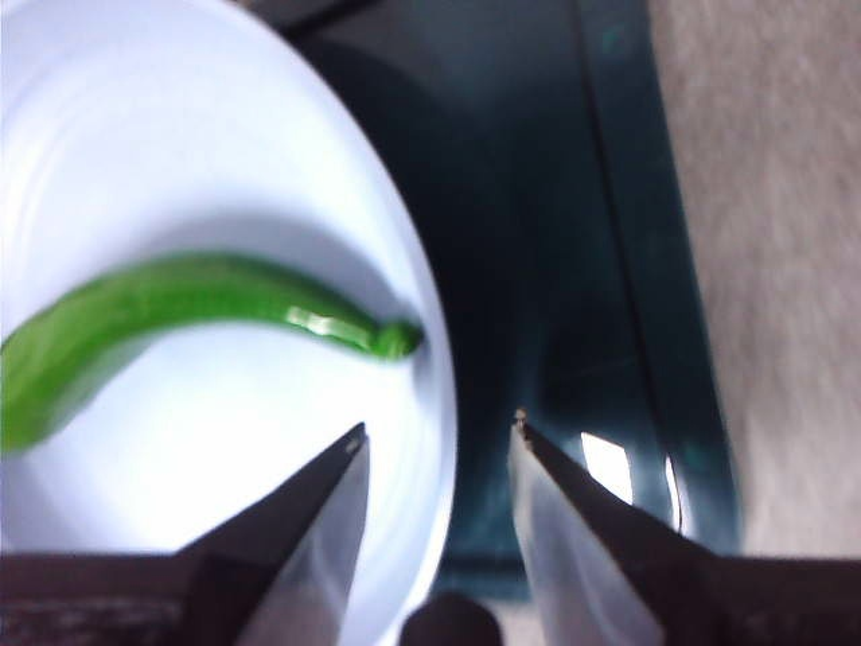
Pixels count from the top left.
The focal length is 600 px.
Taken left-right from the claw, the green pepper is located 0.09 meters to the left.
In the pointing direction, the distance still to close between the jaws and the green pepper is 0.03 meters.
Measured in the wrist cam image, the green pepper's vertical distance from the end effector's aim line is 0.01 meters up.
